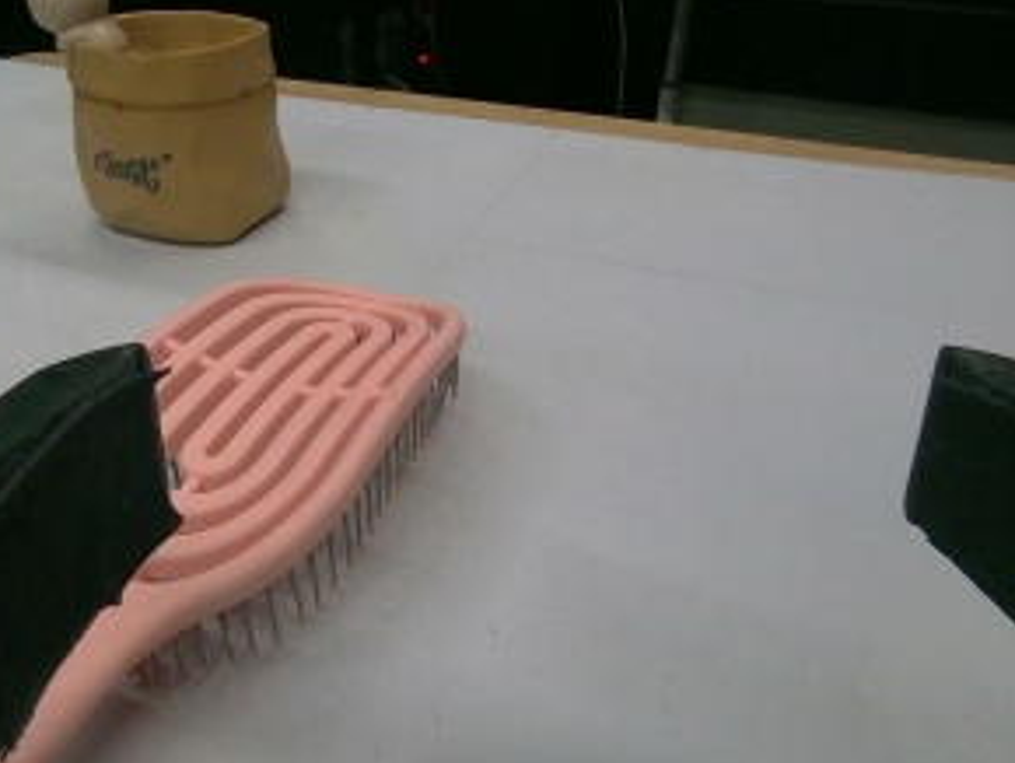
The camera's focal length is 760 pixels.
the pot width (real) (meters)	0.076
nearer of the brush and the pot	brush
